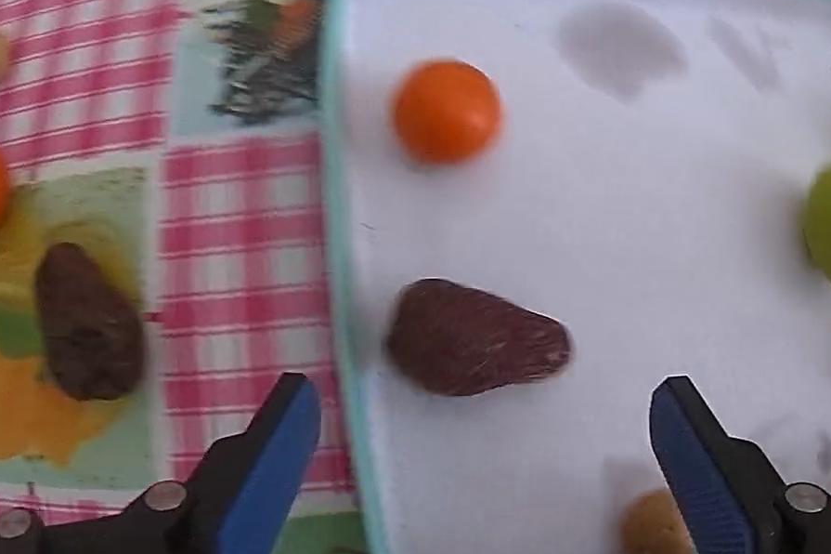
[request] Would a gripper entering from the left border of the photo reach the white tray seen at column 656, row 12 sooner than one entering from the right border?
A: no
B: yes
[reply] A
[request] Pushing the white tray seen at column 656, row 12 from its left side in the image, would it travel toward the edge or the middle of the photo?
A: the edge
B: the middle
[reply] A
